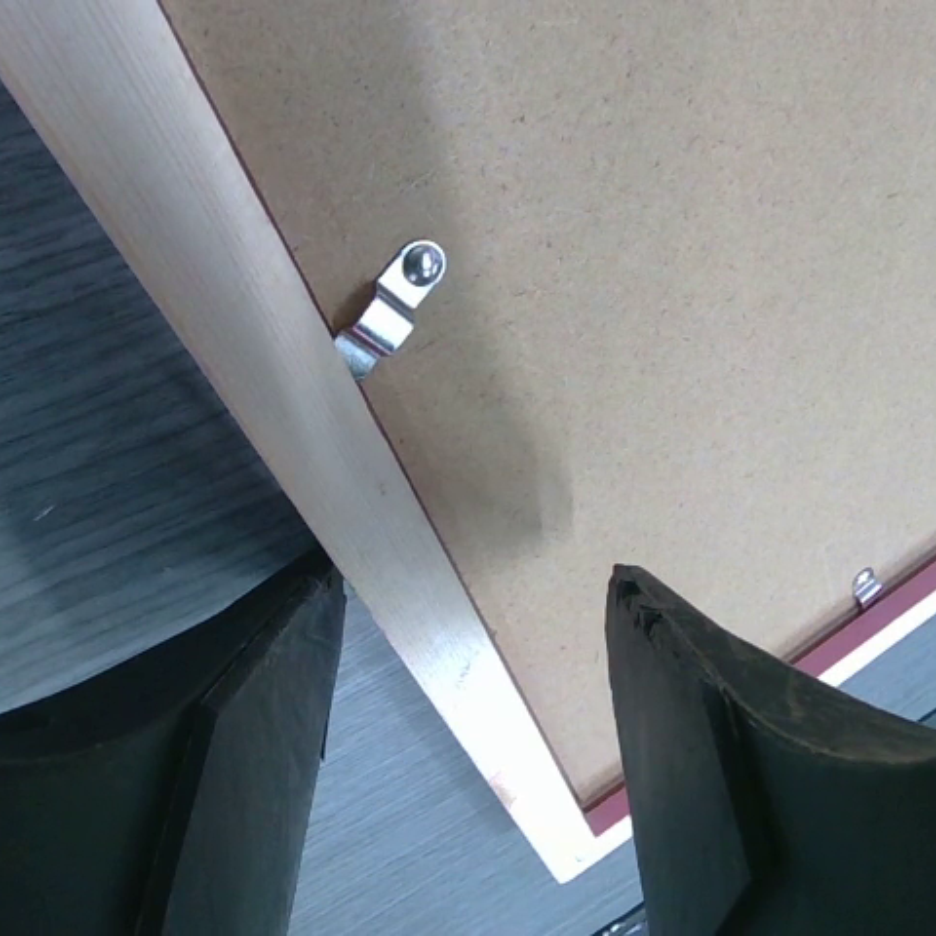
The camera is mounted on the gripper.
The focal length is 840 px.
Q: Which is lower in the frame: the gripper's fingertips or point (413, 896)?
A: Point (413, 896)
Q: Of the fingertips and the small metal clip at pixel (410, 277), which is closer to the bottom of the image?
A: The fingertips
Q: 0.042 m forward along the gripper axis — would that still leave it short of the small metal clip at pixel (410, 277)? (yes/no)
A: No
